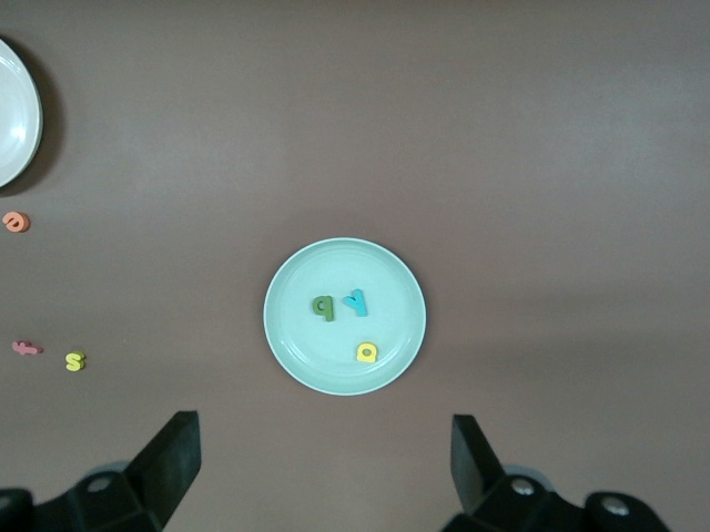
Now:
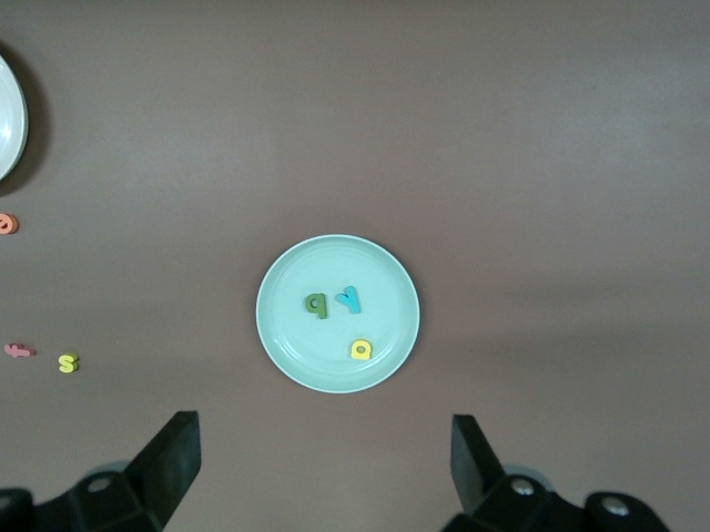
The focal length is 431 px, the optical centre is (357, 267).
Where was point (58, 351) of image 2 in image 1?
[65, 350]
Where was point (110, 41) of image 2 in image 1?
[125, 44]
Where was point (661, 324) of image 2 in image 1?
[665, 331]
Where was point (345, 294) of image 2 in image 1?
[352, 297]
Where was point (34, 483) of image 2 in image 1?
[35, 483]
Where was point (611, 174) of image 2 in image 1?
[617, 183]
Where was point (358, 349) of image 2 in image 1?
[364, 352]
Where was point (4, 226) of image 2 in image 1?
[16, 224]
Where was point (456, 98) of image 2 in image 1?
[465, 105]
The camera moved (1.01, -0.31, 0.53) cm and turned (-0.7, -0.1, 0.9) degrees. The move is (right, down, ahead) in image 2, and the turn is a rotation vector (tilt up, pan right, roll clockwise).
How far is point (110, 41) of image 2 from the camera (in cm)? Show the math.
Same point in image 1: (125, 44)
Lens distortion: small
Without the rotation = (125, 44) rotated by (0.7, 0.1, -0.9) degrees = (121, 41)
Parallax in x = 121 - 110 = 11 px
Pixels from centre = 121 - 357 = -236 px
Depth = (focal length * move right - pixels from centre * move ahead) / parallax = (431 * 1.01 - (-236) * 0.53) / 11 = (435.31 - (-125.08)) / 11 = 560.39 / 11 = 50.9 cm
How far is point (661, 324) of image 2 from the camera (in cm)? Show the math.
Same point in image 1: (665, 331)
Lens distortion: small
Without the rotation = (665, 331) rotated by (0.7, 0.1, -0.9) degrees = (667, 321)
Parallax in x = 667 - 661 = 6 px, too small to triangulate
Estimated depth ~ 53.4 cm
